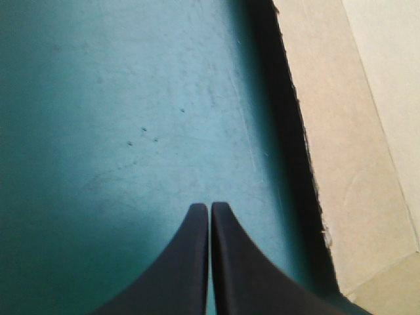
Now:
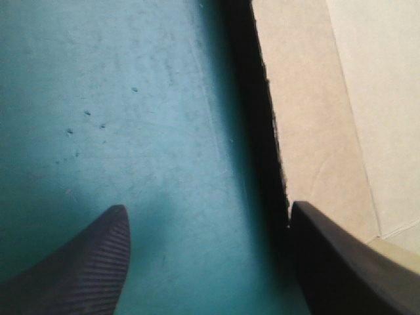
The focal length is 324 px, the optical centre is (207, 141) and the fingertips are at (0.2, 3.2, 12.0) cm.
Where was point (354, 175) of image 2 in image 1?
[388, 189]
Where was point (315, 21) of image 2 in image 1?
[342, 51]
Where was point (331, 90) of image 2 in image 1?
[361, 110]
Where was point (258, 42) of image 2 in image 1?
[288, 69]
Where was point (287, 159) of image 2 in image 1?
[319, 170]
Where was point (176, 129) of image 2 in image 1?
[217, 144]
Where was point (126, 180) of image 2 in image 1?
[174, 185]
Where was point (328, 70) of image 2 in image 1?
[357, 93]
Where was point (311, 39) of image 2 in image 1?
[339, 66]
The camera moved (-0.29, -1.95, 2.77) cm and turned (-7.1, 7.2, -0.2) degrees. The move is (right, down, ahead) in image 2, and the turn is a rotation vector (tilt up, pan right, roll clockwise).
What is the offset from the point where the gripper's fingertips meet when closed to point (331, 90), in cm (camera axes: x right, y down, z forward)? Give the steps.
In image 1: (361, 110)
Lens distortion: small
Corrected for the turn = (361, 110) rotated by (7.1, -7.2, 0.2) degrees = (316, 72)
Shift in y = 72 - 90 = -18 px
Pixels from centre = 72 - 141 = -69 px
Depth = (focal length * move down - pixels from centre * move ahead) / shift = (324 * (-1.95) - (-69) * 2.77) / (-18) = (-631.8 - (-191.13)) / (-18) = -440.67 / (-18) = 24.5 cm
Right of the camera = (x - centre x) * depth / focal length = (331 - 207) * 24.5 / 324 = 9.4 cm
Down from the camera = (y - centre y) * depth / focal length = (90 - 141) * 24.5 / 324 = -3.9 cm
From the fingertips = (right, down, depth) - fingertips = (9.4, -3.9, 24.5) - (0.2, 3.2, 12.0) = (9.2, -7.1, 12.5) cm
Between the fingers? no
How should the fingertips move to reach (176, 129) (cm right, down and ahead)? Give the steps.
In image 1: (217, 144)
Lens distortion: small
Corrected for the turn = (217, 144) rotated by (7.1, -7.2, 0.2) degrees = (176, 104)
Shift in y = 104 - 129 = -25 px
Pixels from centre = 104 - 141 = -37 px
Depth = (focal length * move down - pixels from centre * move ahead) / shift = (324 * (-1.95) - (-37) * 2.77) / (-25) = (-631.8 - (-102.49)) / (-25) = -529.31 / (-25) = 21.2 cm
Right of the camera = (x - centre x) * depth / focal length = (176 - 207) * 21.2 / 324 = -2.0 cm
Down from the camera = (y - centre y) * depth / focal length = (129 - 141) * 21.2 / 324 = -0.8 cm
From the fingertips = (right, down, depth) - fingertips = (-2.0, -0.8, 21.2) - (0.2, 3.2, 12.0) = (-2.2, -4.0, 9.2) cm
Between the fingers? no
